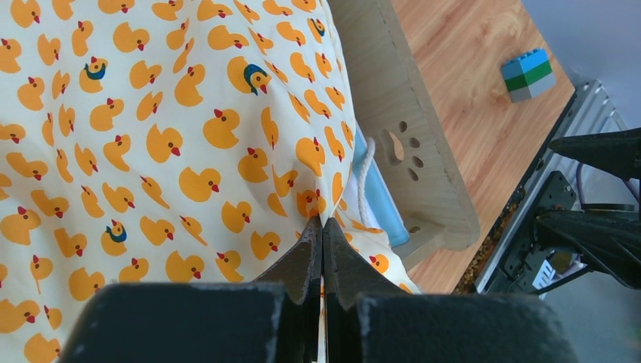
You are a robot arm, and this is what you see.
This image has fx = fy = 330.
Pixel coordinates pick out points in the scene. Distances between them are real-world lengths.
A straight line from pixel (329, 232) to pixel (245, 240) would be 0.071 metres long.
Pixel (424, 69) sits 0.436 metres from the camera.
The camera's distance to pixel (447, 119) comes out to 0.449 metres.
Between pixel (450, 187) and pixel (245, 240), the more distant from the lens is pixel (450, 187).
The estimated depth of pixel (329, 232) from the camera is 0.118 metres.
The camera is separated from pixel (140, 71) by 0.183 metres.
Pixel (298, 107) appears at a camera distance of 0.151 metres.
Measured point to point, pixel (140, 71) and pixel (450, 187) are 0.230 metres apart.
